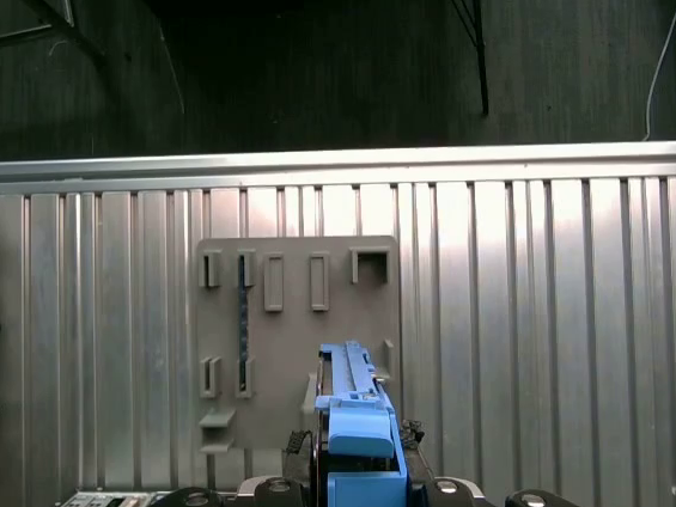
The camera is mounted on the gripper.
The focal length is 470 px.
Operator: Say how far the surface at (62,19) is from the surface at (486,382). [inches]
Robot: My estimate is 50.0 inches.
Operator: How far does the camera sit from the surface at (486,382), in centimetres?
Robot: Looks like 49.2 centimetres.
